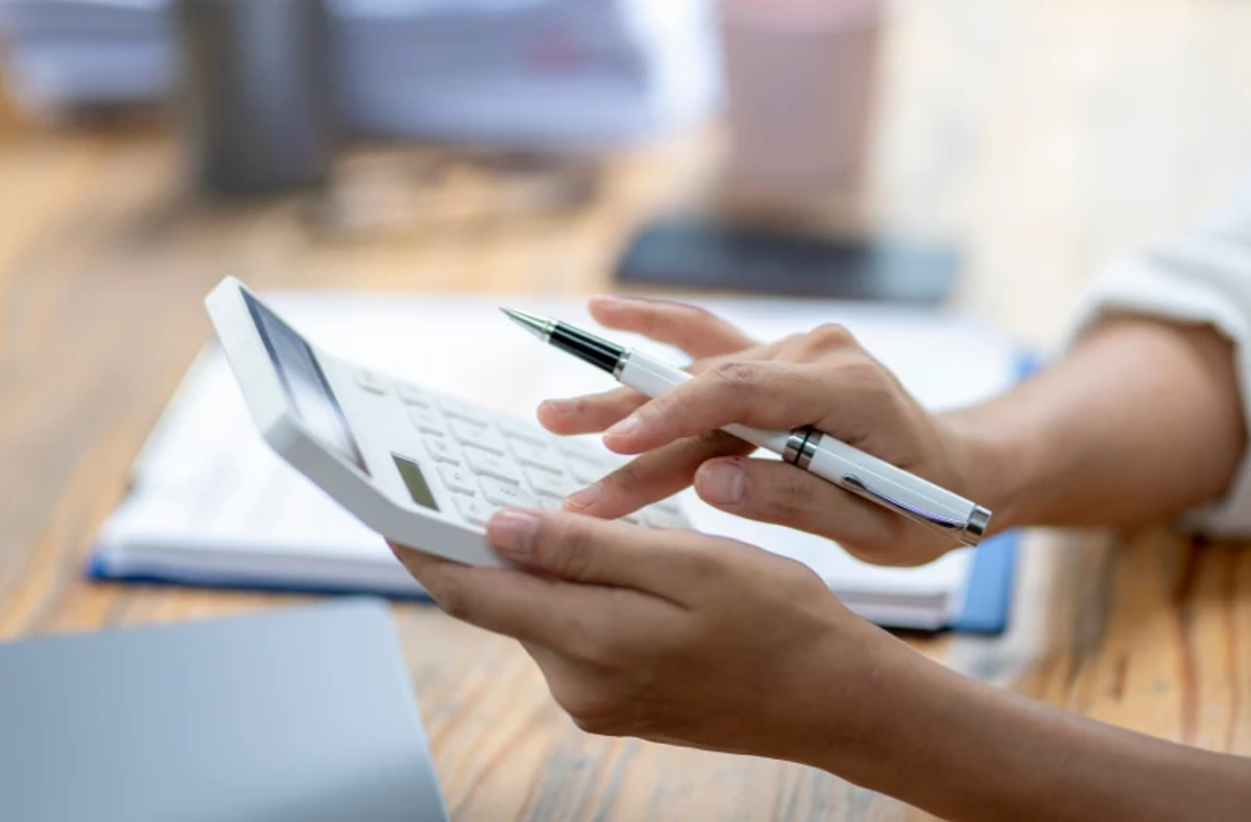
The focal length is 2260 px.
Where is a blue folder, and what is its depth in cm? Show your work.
Position in the image: (970, 619)
Endpoints: (86, 572), (1009, 564)
Span in the image = sqrt((1009 - 86)^2 + (572 - 564)^2) = 923 px
Real span: about 28.7 cm
Distance = focal length * real span / span in the image = 2260 * 28.7 / 923 = 70.3 cm
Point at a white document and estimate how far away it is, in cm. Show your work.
Position in the image: (512, 374)
Endpoints: (136, 468), (1012, 380)
Span in the image = sqrt((1012 - 136)^2 + (468 - 380)^2) = 880 px
Real span: about 30.1 cm
Distance = focal length * real span / span in the image = 2260 * 30.1 / 880 = 77.3 cm
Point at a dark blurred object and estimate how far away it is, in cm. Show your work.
Position in the image: (785, 263)
Endpoints: (623, 253), (954, 275)
Span in the image = sqrt((954 - 623)^2 + (275 - 253)^2) = 332 px
Real span: about 13.7 cm
Distance = focal length * real span / span in the image = 2260 * 13.7 / 332 = 93.3 cm
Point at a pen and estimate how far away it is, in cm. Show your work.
Position in the image: (784, 444)
Endpoints: (507, 308), (985, 528)
Span in the image = sqrt((985 - 507)^2 + (528 - 308)^2) = 526 px
Real span: about 14.0 cm
Distance = focal length * real span / span in the image = 2260 * 14.0 / 526 = 60.2 cm
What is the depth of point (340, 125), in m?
1.051
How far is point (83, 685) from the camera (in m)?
0.652
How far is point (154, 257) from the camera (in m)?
0.961
